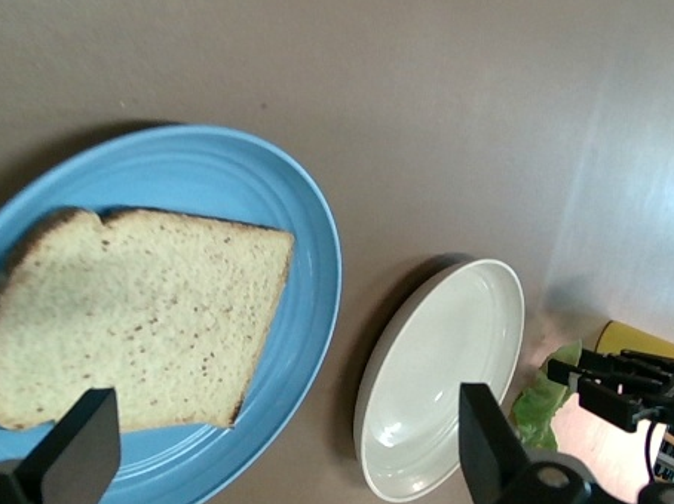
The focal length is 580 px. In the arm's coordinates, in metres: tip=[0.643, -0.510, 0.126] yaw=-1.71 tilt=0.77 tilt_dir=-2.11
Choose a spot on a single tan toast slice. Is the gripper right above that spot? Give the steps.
Single tan toast slice: pixel (131, 316)
Where the gripper would land: (122, 258)
Gap right in the picture ≈ -0.001 m
Gap up in the picture ≈ -0.028 m
Picture right, in the arm's axes = (cos(yaw), sin(yaw)) = (cos(-1.71), sin(-1.71)) = (-0.139, -0.990)
Picture up, in the arm's axes = (-sin(yaw), cos(yaw)) = (0.990, -0.139)
Move = gap right × picture right + gap up × picture up = -0.001 × (-0.139, -0.990) + (-0.028) × (0.990, -0.139) = (-0.028, 0.005) m
Goal = tip + move = (0.643, -0.510) + (-0.028, 0.005) = (0.615, -0.505) m
Length of the move = √((-0.028)² + 0.005²) = 0.028 m
Lined up (within 0.02 m)? 0.028 ≥ 0.02, so no
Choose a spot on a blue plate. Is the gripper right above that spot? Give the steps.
Blue plate: pixel (316, 264)
Where the gripper would land: (122, 258)
Gap right in the picture ≈ 0.107 m
Gap up in the picture ≈ -0.045 m
Picture right, in the arm's axes = (cos(yaw), sin(yaw)) = (cos(-1.71), sin(-1.71)) = (-0.139, -0.990)
Picture up, in the arm's axes = (-sin(yaw), cos(yaw)) = (0.990, -0.139)
Move = gap right × picture right + gap up × picture up = 0.107 × (-0.139, -0.990) + (-0.045) × (0.990, -0.139) = (-0.059, -0.100) m
Goal = tip + move = (0.643, -0.510) + (-0.059, -0.100) = (0.584, -0.610) m
Length of the move = √((-0.059)² + (-0.100)²) = 0.116 m
Lined up (within 0.02 m)? 0.116 ≥ 0.02, so no
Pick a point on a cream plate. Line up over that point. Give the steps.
Cream plate: pixel (443, 383)
Where the gripper would land: (122, 258)
Gap right in the picture ≈ 0.250 m
Gap up in the picture ≈ -0.217 m
Picture right, in the arm's axes = (cos(yaw), sin(yaw)) = (cos(-1.71), sin(-1.71)) = (-0.139, -0.990)
Picture up, in the arm's axes = (-sin(yaw), cos(yaw)) = (0.990, -0.139)
Move = gap right × picture right + gap up × picture up = 0.250 × (-0.139, -0.990) + (-0.217) × (0.990, -0.139) = (-0.250, -0.217) m
Goal = tip + move = (0.643, -0.510) + (-0.250, -0.217) = (0.393, -0.727) m
Length of the move = √((-0.250)² + (-0.217)²) = 0.331 m
Lined up to begin with (within 0.02 m)? 0.331 ≥ 0.02, so no
